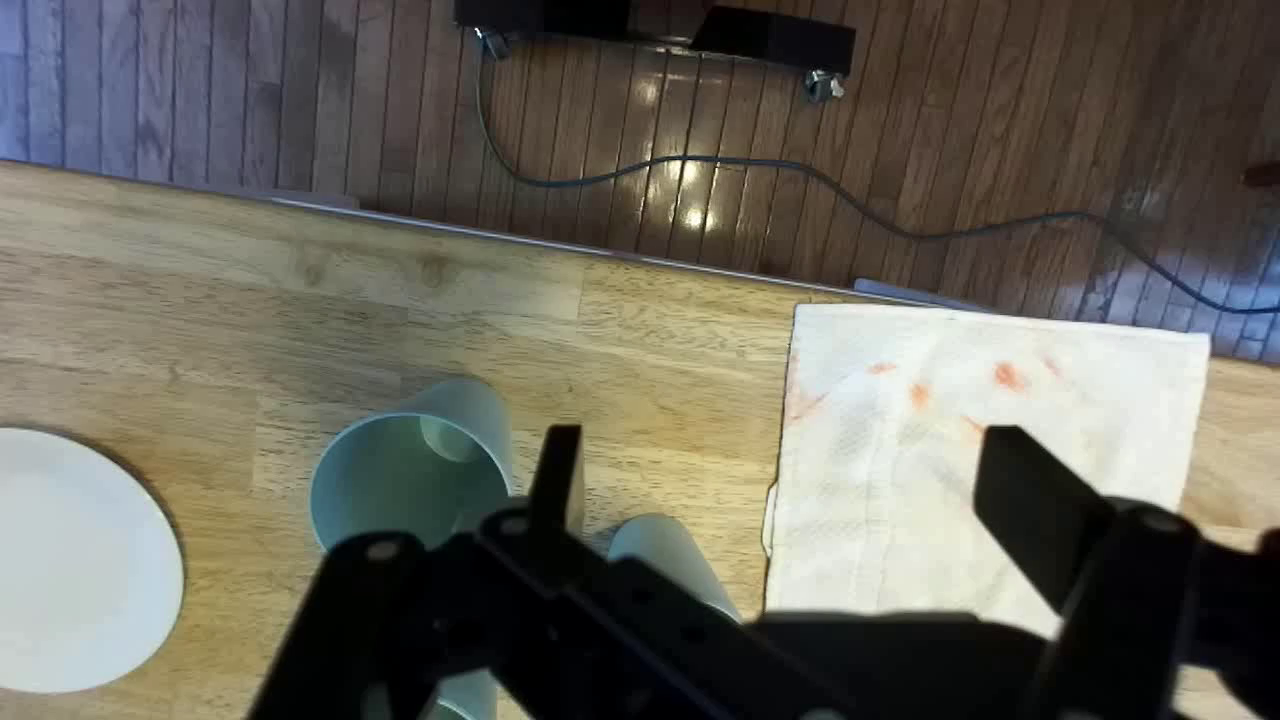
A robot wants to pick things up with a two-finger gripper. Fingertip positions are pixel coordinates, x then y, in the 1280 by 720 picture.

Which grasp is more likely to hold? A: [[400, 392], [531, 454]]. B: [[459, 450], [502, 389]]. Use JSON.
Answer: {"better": "B", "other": "blocked"}

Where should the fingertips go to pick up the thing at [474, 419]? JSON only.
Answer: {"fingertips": [[451, 455], [497, 377]]}

